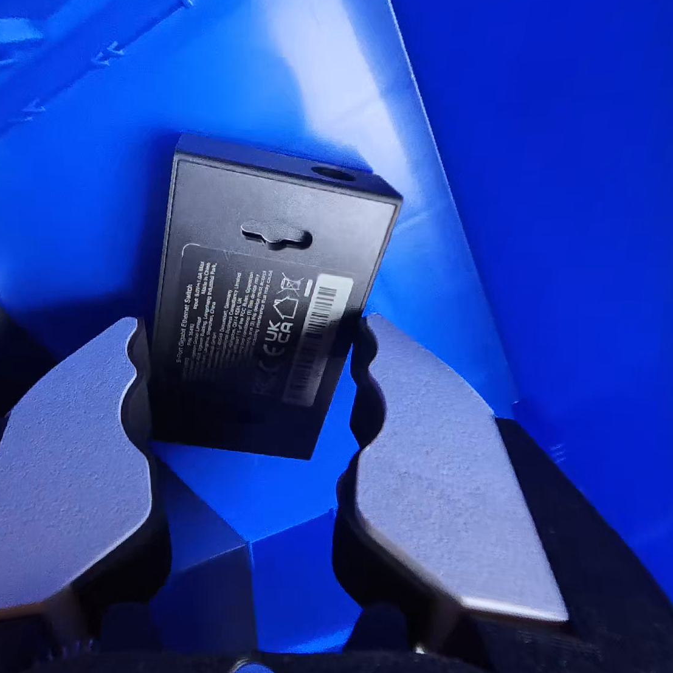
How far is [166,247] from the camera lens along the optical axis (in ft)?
0.376

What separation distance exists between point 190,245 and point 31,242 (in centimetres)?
5.1

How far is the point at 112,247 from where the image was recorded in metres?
0.131

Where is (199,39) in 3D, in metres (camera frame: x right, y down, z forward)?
(-0.033, -0.068, 0.111)

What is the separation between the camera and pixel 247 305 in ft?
0.411

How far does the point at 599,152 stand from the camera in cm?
8.3

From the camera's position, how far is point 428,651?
0.069m

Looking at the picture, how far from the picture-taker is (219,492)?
0.646ft

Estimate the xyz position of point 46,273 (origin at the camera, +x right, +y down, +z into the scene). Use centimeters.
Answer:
(-8.5, -1.9, 13.1)

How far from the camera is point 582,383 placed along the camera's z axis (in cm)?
13.5

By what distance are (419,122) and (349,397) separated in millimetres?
92

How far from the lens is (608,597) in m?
0.068

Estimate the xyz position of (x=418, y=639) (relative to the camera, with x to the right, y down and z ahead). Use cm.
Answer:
(1.0, 4.2, 7.0)

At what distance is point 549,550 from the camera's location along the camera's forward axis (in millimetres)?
73
